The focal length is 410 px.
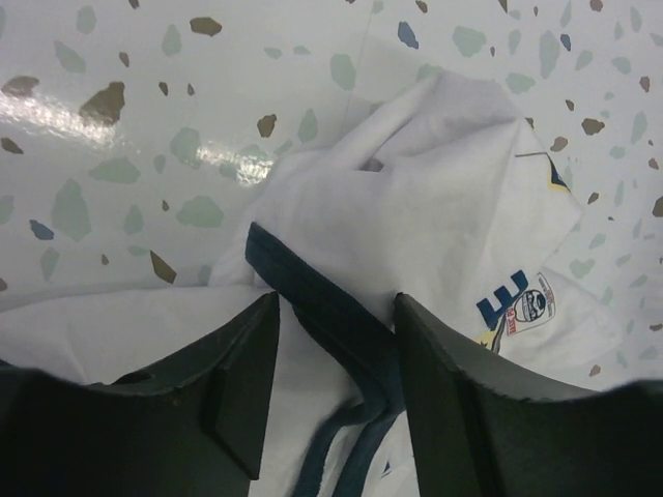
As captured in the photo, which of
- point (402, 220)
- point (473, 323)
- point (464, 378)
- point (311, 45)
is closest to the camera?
point (464, 378)

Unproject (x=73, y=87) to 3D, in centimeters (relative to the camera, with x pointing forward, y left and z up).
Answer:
(17.8, 11.8, 7.4)

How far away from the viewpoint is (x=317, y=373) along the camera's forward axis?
0.607ft

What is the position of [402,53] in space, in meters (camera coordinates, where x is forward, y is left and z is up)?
(0.221, -0.034, 0.110)

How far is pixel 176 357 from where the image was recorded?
8.6 centimetres

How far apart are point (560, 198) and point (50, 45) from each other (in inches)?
9.17

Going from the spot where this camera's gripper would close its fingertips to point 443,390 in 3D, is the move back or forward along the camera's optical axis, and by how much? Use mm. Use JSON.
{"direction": "back", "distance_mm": 68}

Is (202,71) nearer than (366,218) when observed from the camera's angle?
No

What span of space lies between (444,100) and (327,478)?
18.3cm

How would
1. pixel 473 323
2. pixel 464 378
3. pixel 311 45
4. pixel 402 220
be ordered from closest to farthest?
1. pixel 464 378
2. pixel 402 220
3. pixel 473 323
4. pixel 311 45

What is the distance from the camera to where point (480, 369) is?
3.18 inches

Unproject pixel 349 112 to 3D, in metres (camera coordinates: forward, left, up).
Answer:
(0.217, -0.005, 0.076)

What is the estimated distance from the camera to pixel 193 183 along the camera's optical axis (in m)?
0.200

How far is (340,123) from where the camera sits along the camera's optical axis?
0.712 ft

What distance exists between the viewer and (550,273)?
27.6 centimetres

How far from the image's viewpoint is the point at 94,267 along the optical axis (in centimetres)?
19.3

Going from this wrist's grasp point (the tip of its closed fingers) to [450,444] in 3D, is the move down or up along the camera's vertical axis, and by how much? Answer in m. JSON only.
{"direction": "down", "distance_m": 0.018}

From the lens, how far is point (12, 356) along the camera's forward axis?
0.187 meters

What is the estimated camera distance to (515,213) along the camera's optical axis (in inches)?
6.83

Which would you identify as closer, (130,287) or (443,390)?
(443,390)

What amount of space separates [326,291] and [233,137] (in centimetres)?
10.1

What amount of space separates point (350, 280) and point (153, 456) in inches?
4.14

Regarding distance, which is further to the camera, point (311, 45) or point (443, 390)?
point (311, 45)

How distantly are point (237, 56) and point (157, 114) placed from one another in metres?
0.047

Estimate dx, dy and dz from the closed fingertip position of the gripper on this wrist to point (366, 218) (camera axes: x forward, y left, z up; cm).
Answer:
(0.2, -1.1, 3.1)

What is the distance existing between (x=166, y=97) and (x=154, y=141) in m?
0.021

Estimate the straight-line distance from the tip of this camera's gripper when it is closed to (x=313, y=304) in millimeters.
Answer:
9
